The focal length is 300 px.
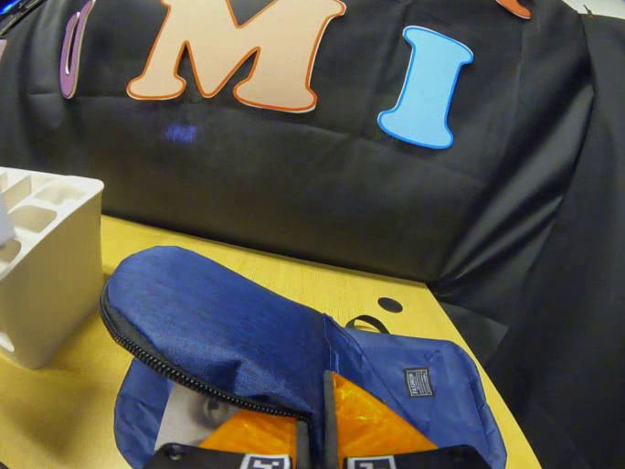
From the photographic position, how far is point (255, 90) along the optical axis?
45.4cm

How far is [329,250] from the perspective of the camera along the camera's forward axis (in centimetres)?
59.2

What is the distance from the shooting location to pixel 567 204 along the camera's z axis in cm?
54.3

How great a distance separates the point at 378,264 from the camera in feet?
1.993

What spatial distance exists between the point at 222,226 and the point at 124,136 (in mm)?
305

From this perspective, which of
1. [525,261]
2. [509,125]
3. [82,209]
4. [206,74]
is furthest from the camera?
[525,261]

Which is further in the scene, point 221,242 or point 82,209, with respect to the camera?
point 221,242

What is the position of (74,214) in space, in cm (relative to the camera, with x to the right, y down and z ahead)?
(-26.6, -3.1, 24.6)

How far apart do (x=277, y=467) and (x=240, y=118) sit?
53.7cm

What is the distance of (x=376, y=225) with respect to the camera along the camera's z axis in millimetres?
570

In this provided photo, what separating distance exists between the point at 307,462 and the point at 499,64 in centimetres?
73.2

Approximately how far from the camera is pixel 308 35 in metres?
0.406

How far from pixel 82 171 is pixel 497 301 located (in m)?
1.072

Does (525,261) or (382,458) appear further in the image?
(525,261)

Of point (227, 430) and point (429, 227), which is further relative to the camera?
point (429, 227)

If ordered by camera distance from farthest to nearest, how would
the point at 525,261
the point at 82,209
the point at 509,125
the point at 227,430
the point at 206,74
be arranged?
the point at 525,261 > the point at 509,125 > the point at 206,74 > the point at 82,209 > the point at 227,430

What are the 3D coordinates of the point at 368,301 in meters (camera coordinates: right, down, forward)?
(0.103, 0.138, 0.514)

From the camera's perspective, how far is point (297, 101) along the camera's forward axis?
46.7 centimetres

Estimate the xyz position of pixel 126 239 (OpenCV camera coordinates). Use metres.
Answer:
(-0.365, 0.006, 0.492)

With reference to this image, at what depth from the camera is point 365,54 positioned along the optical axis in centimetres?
43.0

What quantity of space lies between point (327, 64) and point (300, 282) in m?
0.451

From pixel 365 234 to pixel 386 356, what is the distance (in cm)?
32.3

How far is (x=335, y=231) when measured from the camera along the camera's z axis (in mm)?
575
